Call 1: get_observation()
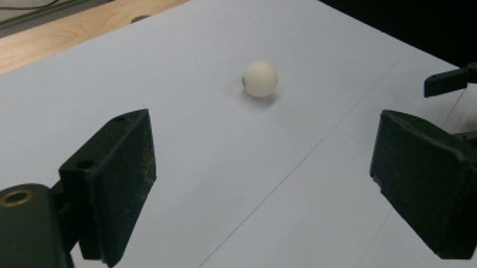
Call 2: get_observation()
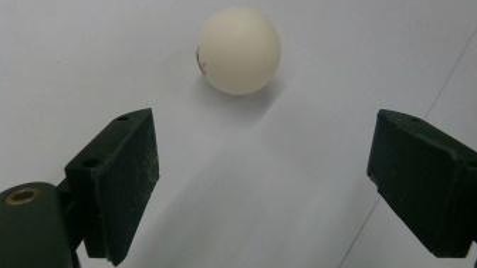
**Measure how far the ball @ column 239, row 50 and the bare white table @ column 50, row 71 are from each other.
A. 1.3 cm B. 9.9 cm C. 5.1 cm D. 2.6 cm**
B.

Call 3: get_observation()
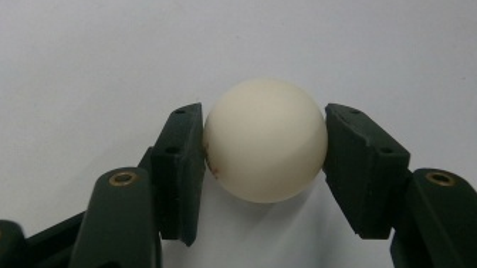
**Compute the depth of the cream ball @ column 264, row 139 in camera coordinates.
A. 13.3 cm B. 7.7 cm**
B.

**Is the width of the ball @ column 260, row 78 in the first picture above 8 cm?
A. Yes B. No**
B.

